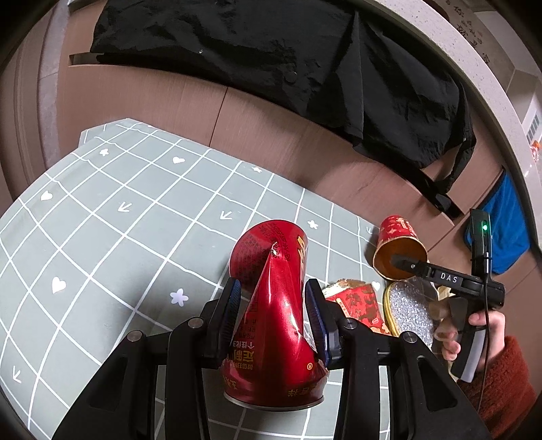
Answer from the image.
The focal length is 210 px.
greater camera distance (pixel column 303, row 155, the crushed red can at column 271, row 305): Pixel column 303, row 155.
distance camera to pixel column 185, row 185: 21.0 centimetres.
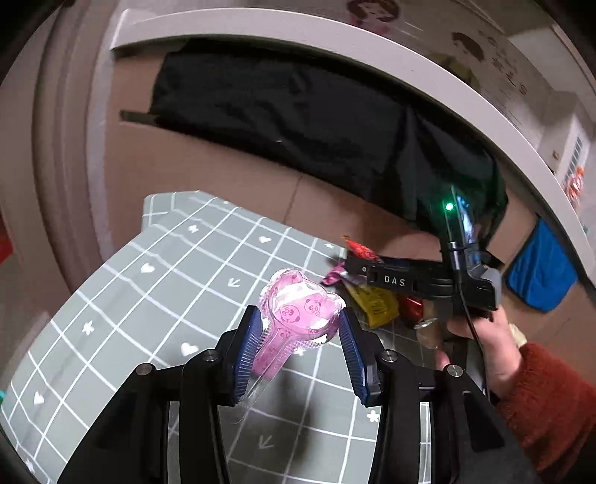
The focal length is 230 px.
greater camera distance (the cardboard box at column 123, row 156, the black bag at column 298, row 123): The cardboard box.
distance camera to pixel column 272, row 241: 33.6 centimetres.
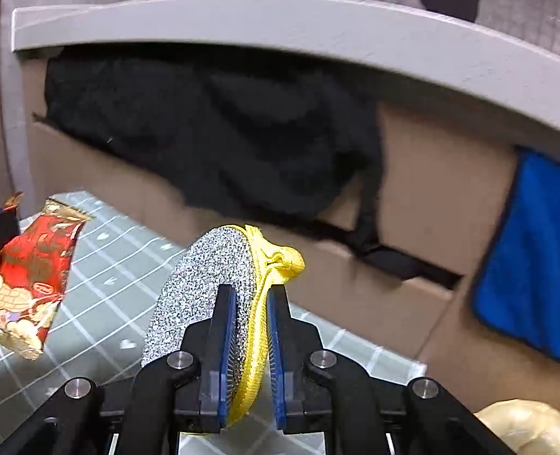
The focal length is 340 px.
greater camera distance (the table at column 123, row 329, pixel column 54, row 56): Pixel column 54, row 56.
distance camera to the cardboard box at column 416, row 187: 28.5 centimetres.
